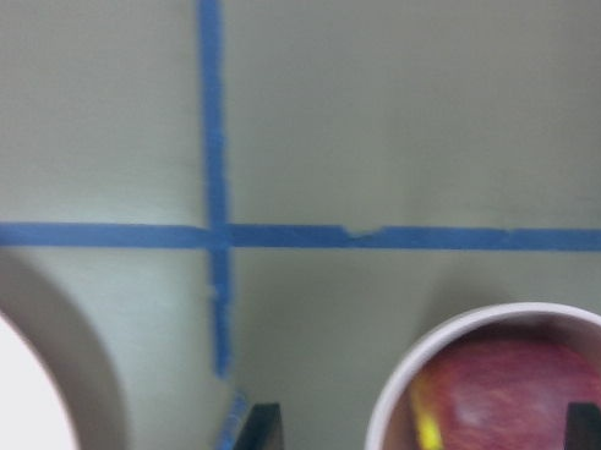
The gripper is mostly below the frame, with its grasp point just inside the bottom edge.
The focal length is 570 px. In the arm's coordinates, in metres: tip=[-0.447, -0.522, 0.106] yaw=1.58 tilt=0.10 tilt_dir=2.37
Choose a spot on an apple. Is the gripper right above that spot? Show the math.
Apple: at (513, 433)
Where the gripper would land: (401, 363)
Error right in the image ≈ 0.038 m
Error up in the image ≈ -0.018 m
Image right, in the arm's axes = (cos(yaw), sin(yaw)) = (cos(1.58), sin(1.58)) = (-0.009, 1.000)
Image up, in the arm's axes = (-sin(yaw), cos(yaw)) = (-1.000, -0.009)
Move = error right × image right + error up × image up = 0.038 × (-0.009, 1.000) + (-0.018) × (-1.000, -0.009) = (0.018, 0.038) m
Target = tip + move = (-0.447, -0.522) + (0.018, 0.038) = (-0.429, -0.484) m
Length of the move = √(0.018² + 0.038²) = 0.042 m
Lined up (within 0.02 m)? 0.042 ≥ 0.02, so no
